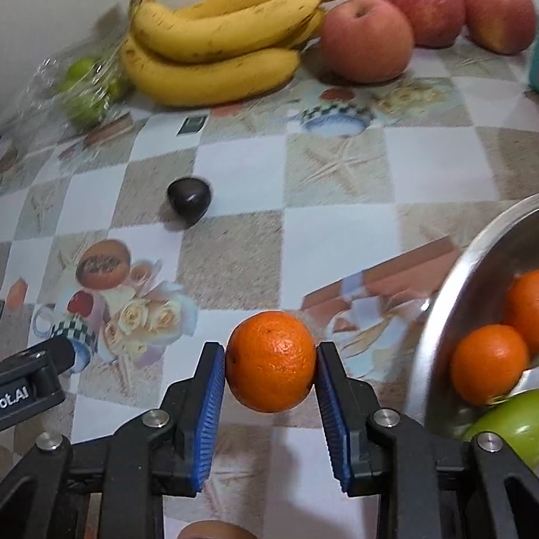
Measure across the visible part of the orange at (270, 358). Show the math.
Actual size ≈ 3.5 cm
Edges: (270, 311), (270, 412)
Apparent size = 412 − 311 = 101 px
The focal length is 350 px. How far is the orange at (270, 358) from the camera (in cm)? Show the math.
Depth = focal length × actual size ÷ apparent size = 350 × 3.5 ÷ 101 = 12.1 cm
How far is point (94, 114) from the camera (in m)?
0.304
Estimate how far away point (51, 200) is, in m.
0.284
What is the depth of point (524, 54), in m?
0.222
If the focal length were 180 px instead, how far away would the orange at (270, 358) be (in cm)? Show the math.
Depth = focal length × actual size ÷ apparent size = 180 × 3.5 ÷ 101 = 6.2 cm
